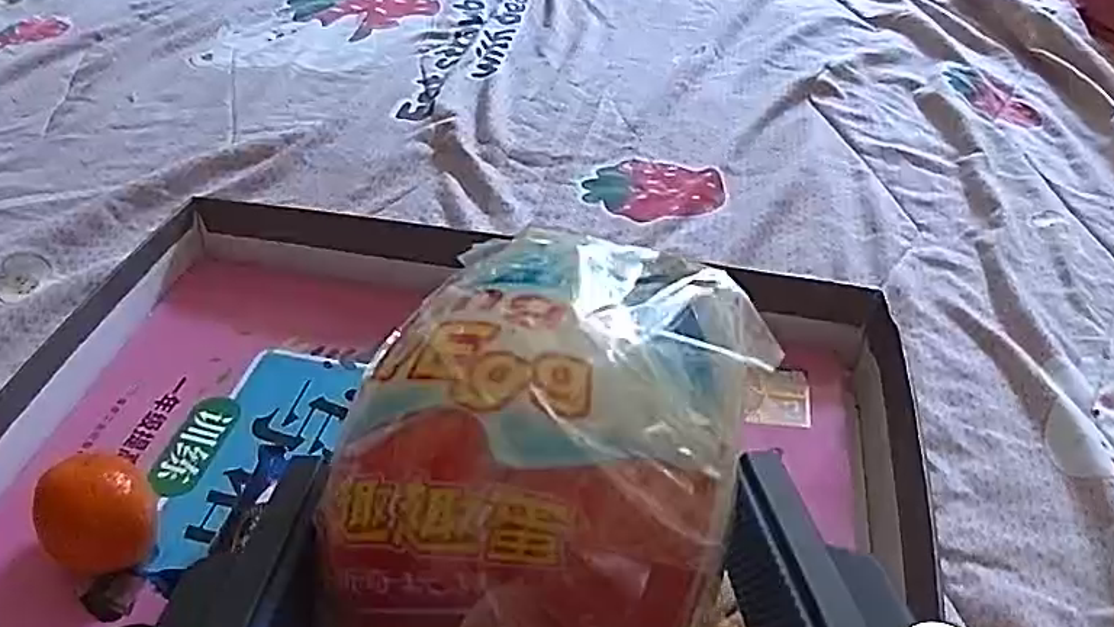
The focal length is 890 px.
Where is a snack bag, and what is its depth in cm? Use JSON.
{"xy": [527, 510], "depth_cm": 8.7}
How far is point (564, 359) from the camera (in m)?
0.098
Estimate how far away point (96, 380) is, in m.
0.318
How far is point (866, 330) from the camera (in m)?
0.339
